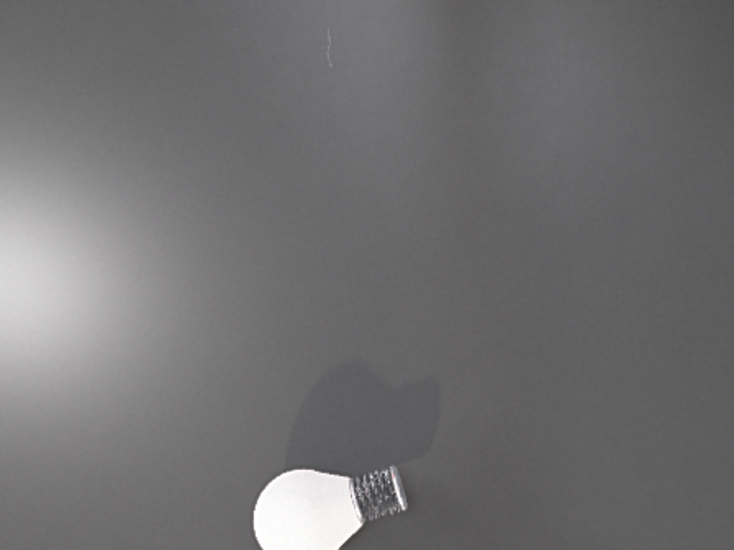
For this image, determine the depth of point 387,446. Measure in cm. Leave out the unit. 25.2
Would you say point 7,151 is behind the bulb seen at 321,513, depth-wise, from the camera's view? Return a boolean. True
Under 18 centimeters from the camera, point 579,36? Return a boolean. False
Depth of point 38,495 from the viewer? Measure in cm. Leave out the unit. 26.4
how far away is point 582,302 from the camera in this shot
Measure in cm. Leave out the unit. 25.4
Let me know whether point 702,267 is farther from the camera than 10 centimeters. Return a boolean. True
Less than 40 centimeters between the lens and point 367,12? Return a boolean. True
